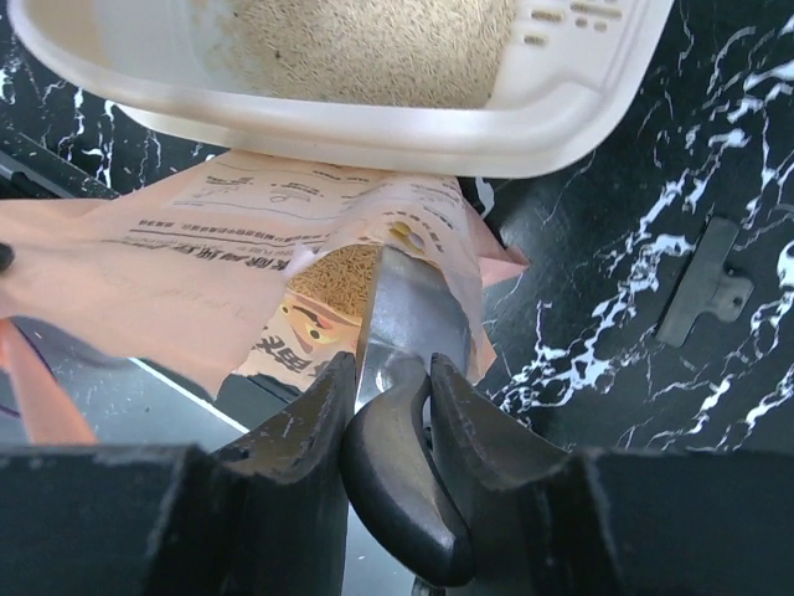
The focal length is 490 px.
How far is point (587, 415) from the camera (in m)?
0.417
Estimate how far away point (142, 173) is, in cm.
45.1
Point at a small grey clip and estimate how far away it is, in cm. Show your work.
Pixel: (701, 299)
Opposite edges: (683, 275), (744, 304)
Size in the image = √((744 − 683)² + (304 − 275)²) = 68 px
Real size ≈ 4.6 cm
Depth = focal length × real size / size in the image = 490 × 4.6 / 68 = 33.1 cm
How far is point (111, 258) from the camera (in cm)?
19.0
